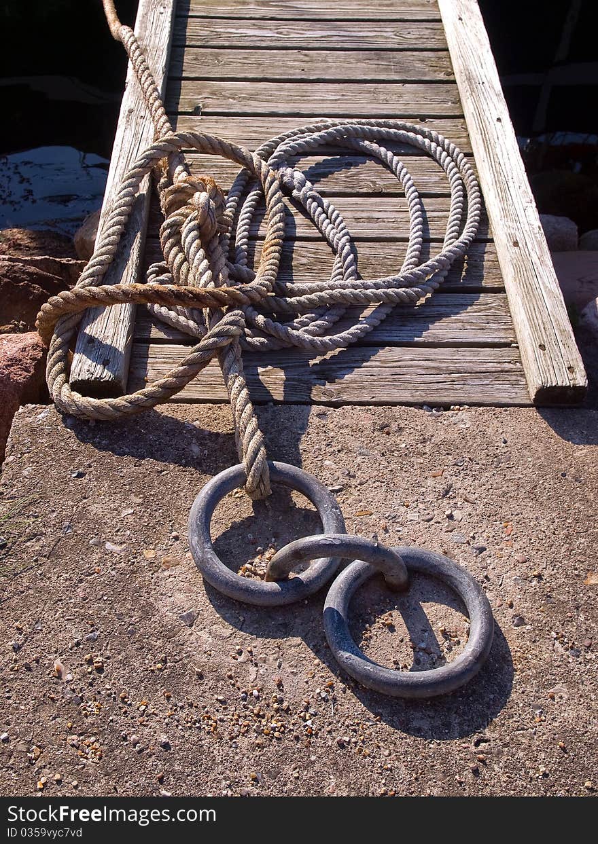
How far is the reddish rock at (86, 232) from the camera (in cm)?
465.2
